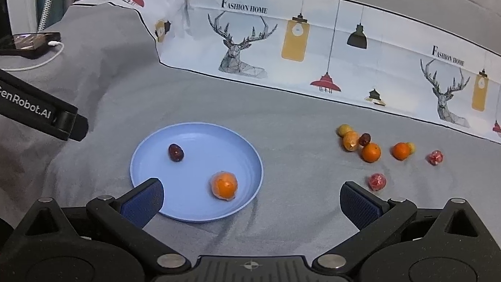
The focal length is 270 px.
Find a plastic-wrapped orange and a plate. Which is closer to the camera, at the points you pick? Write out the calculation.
Plastic-wrapped orange: at (223, 182), depth ≈ 36.8 cm
Plate: at (213, 149), depth ≈ 45.3 cm
Comparison: 36.8 < 45.3
Closer: plastic-wrapped orange
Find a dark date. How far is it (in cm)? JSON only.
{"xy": [174, 151], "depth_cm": 41.6}
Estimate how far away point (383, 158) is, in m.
0.489
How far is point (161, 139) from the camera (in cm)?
44.1
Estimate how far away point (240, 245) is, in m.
0.320
